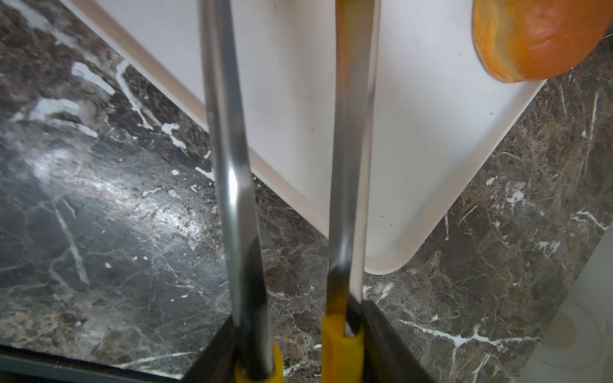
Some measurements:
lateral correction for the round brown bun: 15.3 cm to the right
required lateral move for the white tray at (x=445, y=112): right
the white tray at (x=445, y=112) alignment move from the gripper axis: 11.1 cm to the right and 6.3 cm up
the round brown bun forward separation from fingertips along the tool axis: 11.2 cm
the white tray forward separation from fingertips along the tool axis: 11.8 cm
